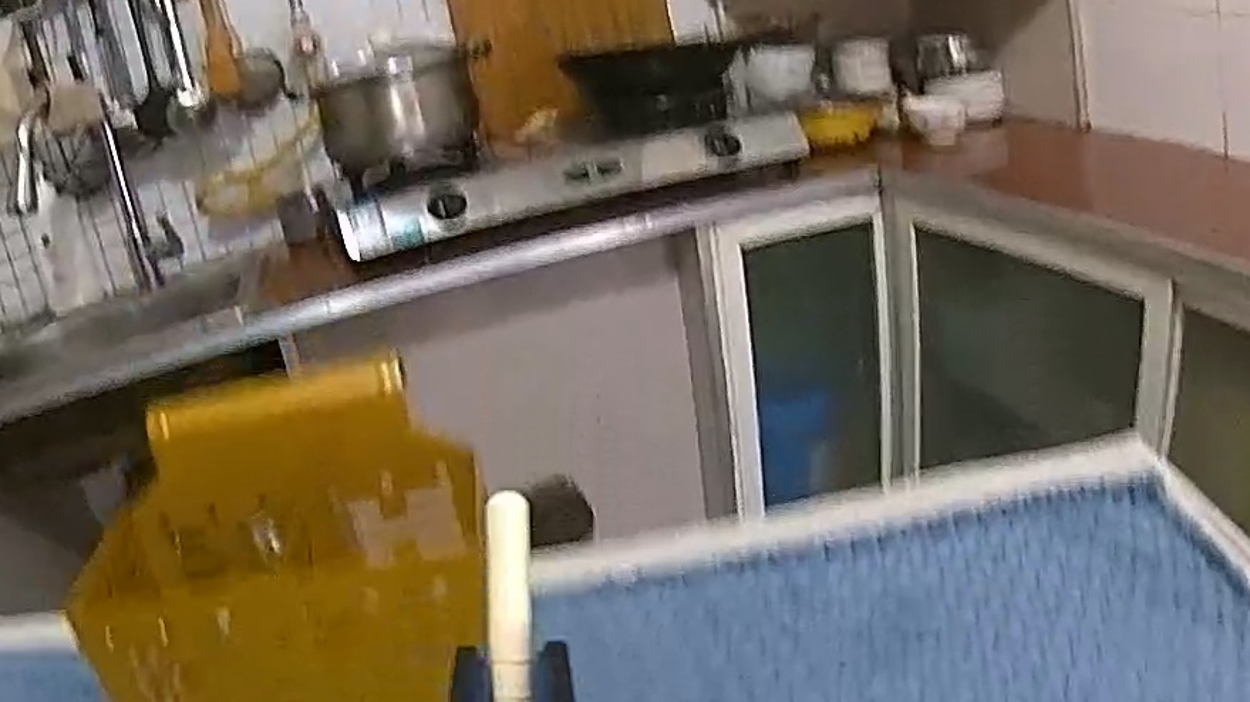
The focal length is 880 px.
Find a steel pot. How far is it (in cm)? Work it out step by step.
Pixel: (403, 107)
Edge pixels: (320, 120), (475, 94)
Size in the image = sqrt((475 - 320)^2 + (120 - 94)^2) = 157 px
True size: about 23.3 cm
Depth = focal length * true size / size in the image = 880 * 23.3 / 157 = 130.6 cm
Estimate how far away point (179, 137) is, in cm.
144.1
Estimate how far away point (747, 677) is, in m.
0.37
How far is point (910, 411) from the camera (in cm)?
130.7
